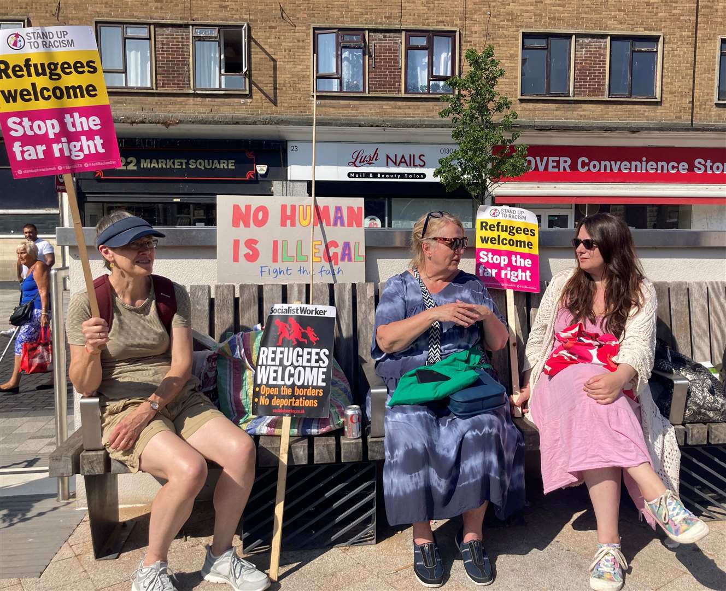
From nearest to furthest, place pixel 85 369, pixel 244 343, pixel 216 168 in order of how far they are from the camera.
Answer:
pixel 85 369, pixel 244 343, pixel 216 168

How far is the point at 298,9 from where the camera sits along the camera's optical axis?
14.8m

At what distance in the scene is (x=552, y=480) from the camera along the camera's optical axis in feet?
9.59

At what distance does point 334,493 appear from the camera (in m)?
3.16

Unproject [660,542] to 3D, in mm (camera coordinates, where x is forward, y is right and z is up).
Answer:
(3145, 1503, -1246)

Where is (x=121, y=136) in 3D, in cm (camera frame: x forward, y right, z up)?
(1449, -562, 370)

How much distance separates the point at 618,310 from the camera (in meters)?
3.16

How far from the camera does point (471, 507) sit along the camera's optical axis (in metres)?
2.80

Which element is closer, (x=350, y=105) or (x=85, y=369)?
(x=85, y=369)

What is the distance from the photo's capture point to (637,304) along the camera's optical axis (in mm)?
3154

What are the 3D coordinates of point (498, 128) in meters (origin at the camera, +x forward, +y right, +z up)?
(13.29, 2.90, 3.56)

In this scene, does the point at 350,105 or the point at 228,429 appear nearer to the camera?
the point at 228,429

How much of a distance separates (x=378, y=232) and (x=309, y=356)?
3.48ft

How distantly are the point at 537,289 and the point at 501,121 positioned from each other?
10.9 m

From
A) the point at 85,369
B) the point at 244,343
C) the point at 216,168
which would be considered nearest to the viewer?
the point at 85,369

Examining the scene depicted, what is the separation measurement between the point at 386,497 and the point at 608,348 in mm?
1308

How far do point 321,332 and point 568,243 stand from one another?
1735 millimetres

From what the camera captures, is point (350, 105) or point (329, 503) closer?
point (329, 503)

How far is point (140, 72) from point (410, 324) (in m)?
14.0

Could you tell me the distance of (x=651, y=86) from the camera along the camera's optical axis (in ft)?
51.1

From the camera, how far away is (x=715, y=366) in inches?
151

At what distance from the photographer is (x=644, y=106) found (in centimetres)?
1548

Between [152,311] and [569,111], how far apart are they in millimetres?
14572
